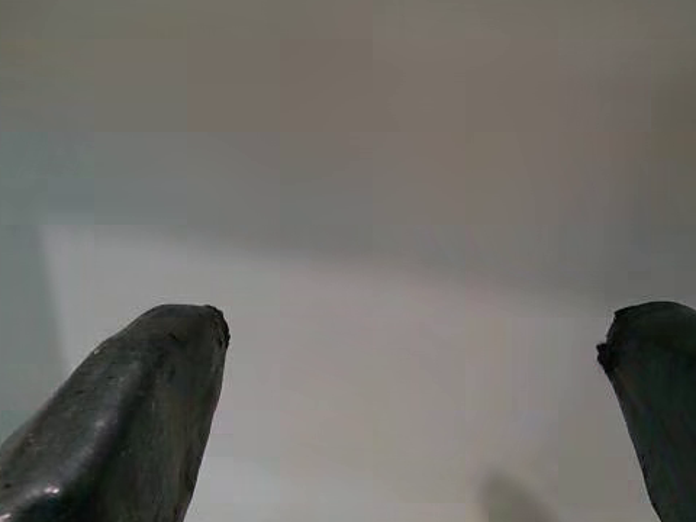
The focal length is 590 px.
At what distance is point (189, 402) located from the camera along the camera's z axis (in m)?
0.08

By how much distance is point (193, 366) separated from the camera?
0.262 feet

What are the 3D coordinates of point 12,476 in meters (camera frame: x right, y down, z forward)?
(-0.032, 0.021, 0.056)

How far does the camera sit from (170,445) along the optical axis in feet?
0.24

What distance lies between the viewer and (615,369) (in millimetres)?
94

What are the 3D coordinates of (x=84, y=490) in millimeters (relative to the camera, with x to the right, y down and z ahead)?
(-26, 23, 57)

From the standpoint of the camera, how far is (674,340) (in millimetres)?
77

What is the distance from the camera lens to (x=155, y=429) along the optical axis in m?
0.07

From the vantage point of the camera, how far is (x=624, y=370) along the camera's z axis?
9.1 centimetres

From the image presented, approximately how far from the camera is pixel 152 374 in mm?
68

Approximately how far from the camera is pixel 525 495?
16.7 centimetres

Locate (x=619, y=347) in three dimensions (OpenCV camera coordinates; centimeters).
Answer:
(4.4, 1.4, 9.1)
